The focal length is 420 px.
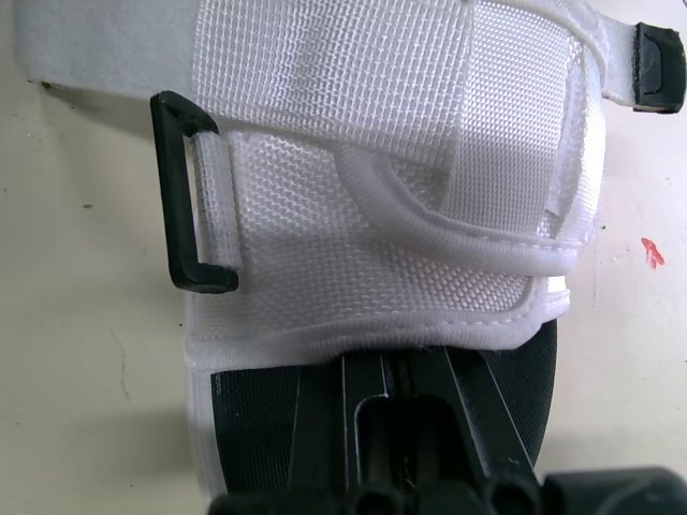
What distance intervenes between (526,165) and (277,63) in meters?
0.055

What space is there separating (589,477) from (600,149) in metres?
0.075

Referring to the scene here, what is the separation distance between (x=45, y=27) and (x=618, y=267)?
19.3 centimetres

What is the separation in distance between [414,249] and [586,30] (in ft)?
0.223

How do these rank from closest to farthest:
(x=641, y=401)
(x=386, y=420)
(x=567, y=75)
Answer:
(x=386, y=420) → (x=567, y=75) → (x=641, y=401)

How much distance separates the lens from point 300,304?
8.1 cm

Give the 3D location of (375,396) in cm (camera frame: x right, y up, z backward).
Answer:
(0.5, -2.1, -6.4)

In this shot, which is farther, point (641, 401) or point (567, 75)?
point (641, 401)

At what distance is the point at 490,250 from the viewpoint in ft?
0.258

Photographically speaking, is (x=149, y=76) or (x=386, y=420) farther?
(x=149, y=76)

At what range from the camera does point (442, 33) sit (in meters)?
0.080

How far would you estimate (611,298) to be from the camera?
154mm

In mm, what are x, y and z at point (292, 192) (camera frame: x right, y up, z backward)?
(-11, 13, -85)

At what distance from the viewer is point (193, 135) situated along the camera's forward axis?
85mm

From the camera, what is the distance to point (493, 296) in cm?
8.0

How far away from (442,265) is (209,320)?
0.051 meters

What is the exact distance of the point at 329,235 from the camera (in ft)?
0.269

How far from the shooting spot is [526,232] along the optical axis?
83mm

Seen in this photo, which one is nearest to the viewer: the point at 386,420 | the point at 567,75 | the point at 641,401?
the point at 386,420

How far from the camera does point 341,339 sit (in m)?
0.074

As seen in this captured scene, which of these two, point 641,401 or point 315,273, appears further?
point 641,401

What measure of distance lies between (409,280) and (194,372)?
5.6 cm

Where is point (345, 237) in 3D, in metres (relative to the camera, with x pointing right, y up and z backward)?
(0.000, 0.004, -0.081)
